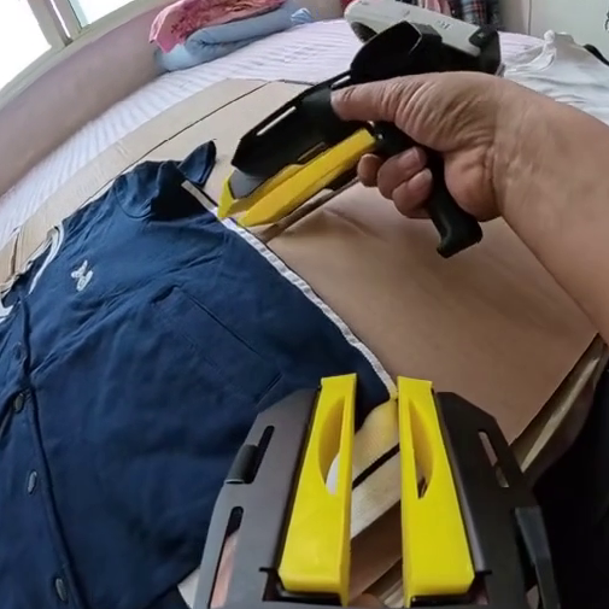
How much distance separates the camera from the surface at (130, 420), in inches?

12.4in

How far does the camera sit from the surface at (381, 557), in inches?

7.3in

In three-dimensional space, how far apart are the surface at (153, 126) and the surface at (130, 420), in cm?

105.6cm

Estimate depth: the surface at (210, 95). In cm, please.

104.4cm

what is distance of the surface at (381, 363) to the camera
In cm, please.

27.8cm

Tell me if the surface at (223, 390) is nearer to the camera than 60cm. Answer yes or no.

yes

